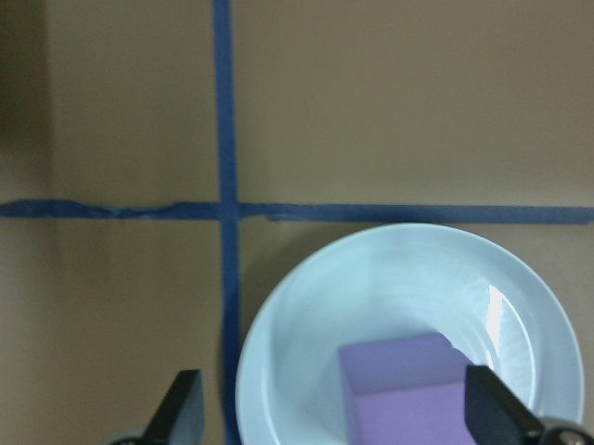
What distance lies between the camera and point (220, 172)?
24.2 cm

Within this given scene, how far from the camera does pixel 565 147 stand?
0.25 m

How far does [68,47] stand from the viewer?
233 mm

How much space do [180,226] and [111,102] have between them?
0.255ft

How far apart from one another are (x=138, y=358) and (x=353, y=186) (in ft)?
0.52

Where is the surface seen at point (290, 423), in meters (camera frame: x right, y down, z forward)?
(-0.006, 0.120, 0.254)

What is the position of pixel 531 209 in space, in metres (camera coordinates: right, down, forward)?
(0.136, -0.008, 0.252)

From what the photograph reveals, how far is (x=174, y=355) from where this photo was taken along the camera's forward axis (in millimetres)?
248

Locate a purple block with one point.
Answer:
(399,389)

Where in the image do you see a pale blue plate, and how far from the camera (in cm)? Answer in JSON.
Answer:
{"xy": [306, 324], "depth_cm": 25.2}

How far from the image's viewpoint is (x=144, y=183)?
0.24 m

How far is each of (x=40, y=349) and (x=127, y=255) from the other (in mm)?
75

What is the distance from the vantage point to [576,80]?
25.1cm

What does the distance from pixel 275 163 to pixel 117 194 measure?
90 millimetres

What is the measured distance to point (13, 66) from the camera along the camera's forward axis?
23.3 centimetres

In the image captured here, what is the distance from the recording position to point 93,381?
247 mm
